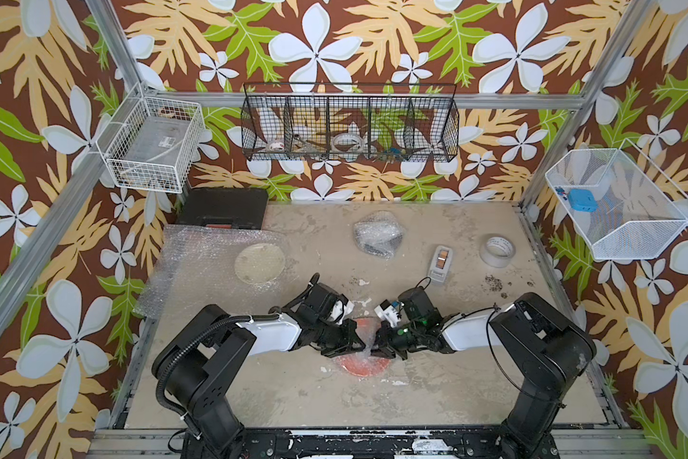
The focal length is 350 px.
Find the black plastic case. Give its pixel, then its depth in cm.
(233, 207), 121.0 cm
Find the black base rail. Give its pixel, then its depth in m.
(337, 449), 0.765 m
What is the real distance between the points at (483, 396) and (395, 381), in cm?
20.7
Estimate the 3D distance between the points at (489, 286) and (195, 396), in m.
0.847
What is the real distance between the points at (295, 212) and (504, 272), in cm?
69.7
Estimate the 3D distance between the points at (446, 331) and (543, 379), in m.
0.211
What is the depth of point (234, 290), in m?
0.994
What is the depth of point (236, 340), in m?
0.486
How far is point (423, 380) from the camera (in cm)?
85.7
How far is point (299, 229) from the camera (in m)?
1.158
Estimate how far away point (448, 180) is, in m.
1.198
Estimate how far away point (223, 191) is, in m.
1.209
